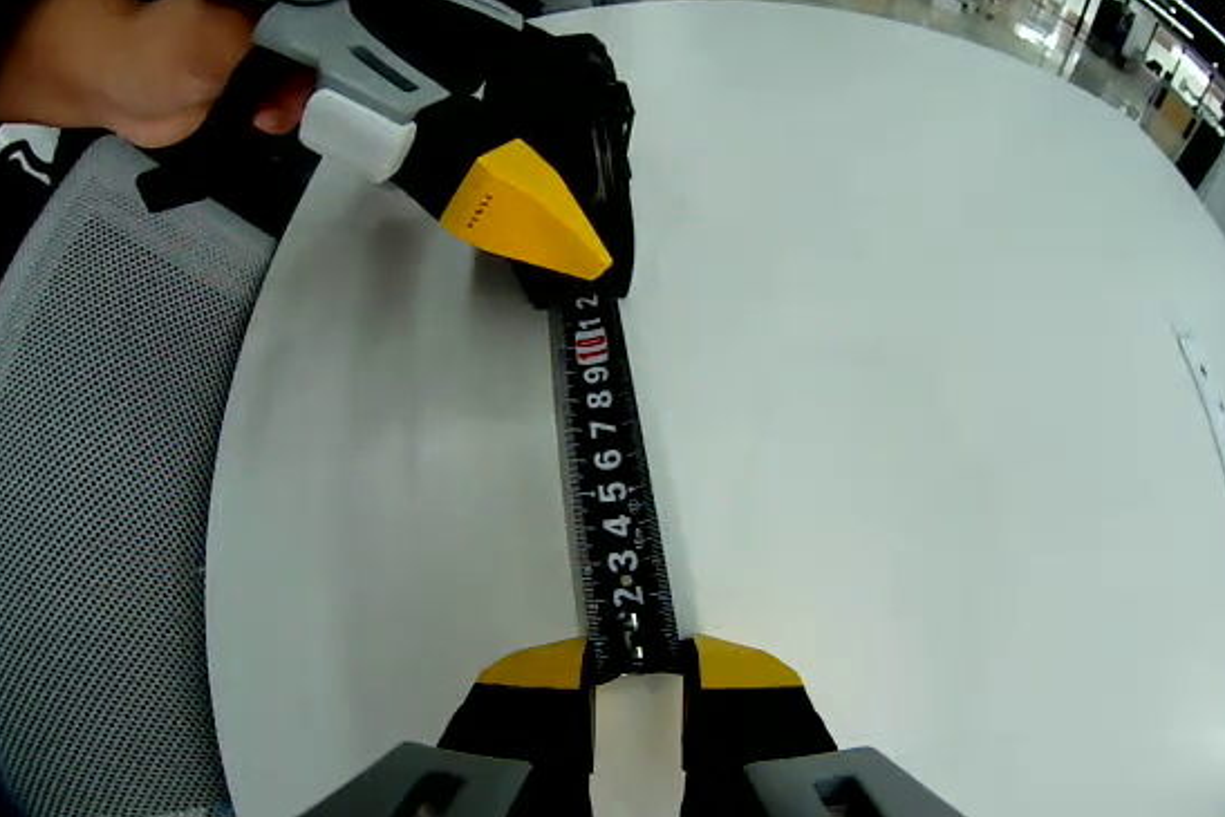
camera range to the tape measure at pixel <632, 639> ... 10.7 cm
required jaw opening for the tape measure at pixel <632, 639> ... 2.2 cm
